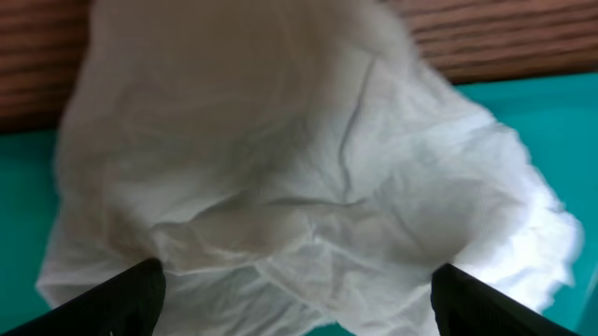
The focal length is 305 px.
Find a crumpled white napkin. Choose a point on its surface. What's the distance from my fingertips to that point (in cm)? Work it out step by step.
Where the fingertips would meet: pixel (297, 277), depth ≈ 9.5 cm
Crumpled white napkin: pixel (308, 168), depth ≈ 9.4 cm
Forward = object depth - fingertip depth = 9.4 - 9.5 = -0.1 cm
Right of the fingertips ≈ 0.4 cm
Down from the fingertips ≈ -3.4 cm
Straight-line distance = √(forward² + right² + down²) = √((-0.1)² + 0.4² + (-3.4)²) = 3.4 cm
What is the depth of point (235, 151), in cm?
9.3
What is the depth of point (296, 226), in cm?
9.8
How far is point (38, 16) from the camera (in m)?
0.080
